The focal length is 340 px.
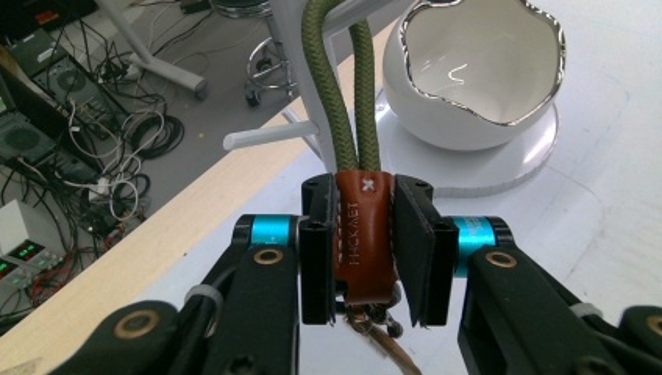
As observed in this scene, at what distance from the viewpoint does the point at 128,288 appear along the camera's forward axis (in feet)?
1.055

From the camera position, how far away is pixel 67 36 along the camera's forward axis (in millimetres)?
1869

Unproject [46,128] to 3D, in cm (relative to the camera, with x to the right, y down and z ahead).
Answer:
(-95.0, -19.5, 111.9)

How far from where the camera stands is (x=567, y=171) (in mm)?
282

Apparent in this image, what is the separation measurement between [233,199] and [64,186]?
119.0cm

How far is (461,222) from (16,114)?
54.69 inches

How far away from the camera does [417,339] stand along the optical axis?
238 mm

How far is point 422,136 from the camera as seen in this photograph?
0.277 m

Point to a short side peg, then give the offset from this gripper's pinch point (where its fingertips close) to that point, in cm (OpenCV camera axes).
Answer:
(269,136), offset (-3.8, -3.0, 4.0)

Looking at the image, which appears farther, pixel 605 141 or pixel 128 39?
pixel 128 39

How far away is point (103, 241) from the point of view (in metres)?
1.108

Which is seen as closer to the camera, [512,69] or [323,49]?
[323,49]

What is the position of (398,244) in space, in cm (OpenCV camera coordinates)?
(1.9, 1.6, 9.6)

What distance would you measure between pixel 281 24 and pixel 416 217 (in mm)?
73

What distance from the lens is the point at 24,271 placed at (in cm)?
103.5

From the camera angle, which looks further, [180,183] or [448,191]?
[180,183]

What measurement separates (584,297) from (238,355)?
0.881ft

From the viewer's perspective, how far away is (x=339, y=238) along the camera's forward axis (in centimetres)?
9.6
